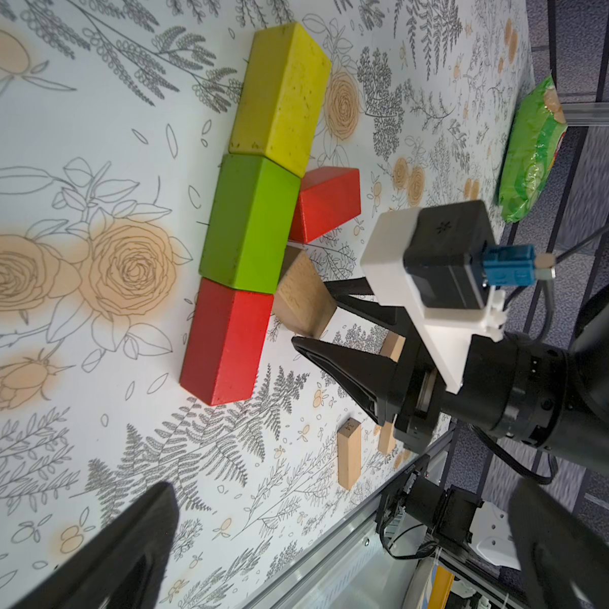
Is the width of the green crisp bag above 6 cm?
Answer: Yes
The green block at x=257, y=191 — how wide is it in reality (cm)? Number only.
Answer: 4.1
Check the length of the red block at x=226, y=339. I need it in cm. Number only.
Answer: 5.6
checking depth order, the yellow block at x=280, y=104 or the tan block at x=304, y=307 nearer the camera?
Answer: yellow block
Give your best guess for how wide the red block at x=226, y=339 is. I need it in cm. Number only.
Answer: 3.9
